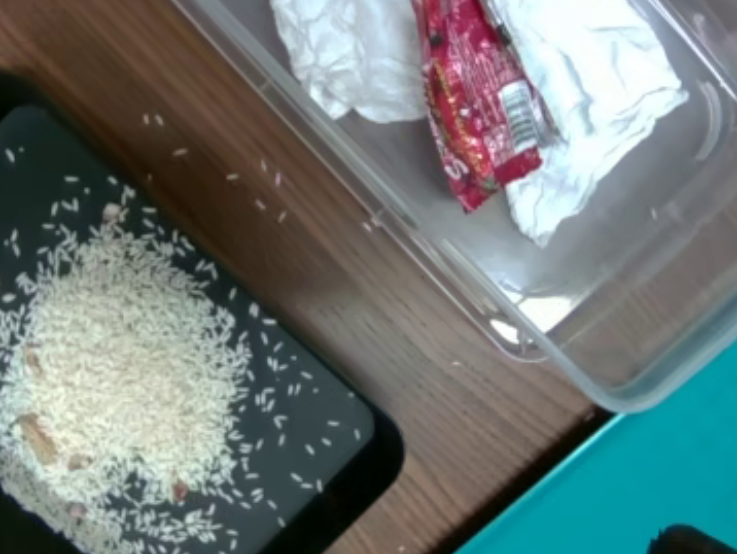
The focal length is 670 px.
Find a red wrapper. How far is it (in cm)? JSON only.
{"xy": [486, 114], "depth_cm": 31.7}
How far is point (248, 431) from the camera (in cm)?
35.9
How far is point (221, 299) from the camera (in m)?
0.348
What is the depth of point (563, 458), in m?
0.377
